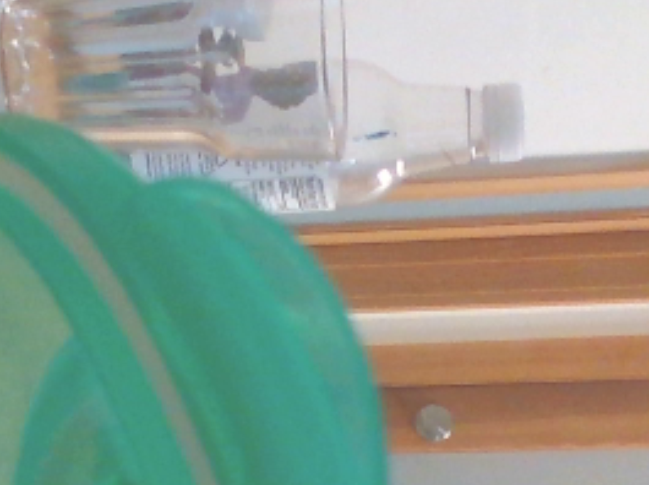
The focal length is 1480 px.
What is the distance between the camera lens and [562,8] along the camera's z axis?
3.391 feet

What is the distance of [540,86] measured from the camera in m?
1.124

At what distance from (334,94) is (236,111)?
42mm

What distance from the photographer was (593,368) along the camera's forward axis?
236.3 cm

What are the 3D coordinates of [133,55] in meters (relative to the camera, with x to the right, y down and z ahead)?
(-0.069, -0.068, 0.537)

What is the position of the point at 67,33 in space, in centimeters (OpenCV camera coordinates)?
(-9.3, -7.6, 54.0)

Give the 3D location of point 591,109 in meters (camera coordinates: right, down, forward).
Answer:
(0.200, -0.100, 1.164)

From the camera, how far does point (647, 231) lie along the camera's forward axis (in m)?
2.223

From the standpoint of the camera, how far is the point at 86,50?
1.772 feet

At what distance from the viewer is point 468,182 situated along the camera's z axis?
4.389 ft

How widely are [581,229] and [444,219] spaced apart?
195 millimetres

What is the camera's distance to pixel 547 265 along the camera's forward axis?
2218 millimetres

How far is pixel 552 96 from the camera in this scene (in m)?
1.138

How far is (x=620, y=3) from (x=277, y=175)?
0.459 metres

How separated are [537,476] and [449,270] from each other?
421 millimetres

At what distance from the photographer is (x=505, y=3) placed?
1.022m

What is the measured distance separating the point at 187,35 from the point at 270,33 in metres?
0.030

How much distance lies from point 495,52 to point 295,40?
56.0cm
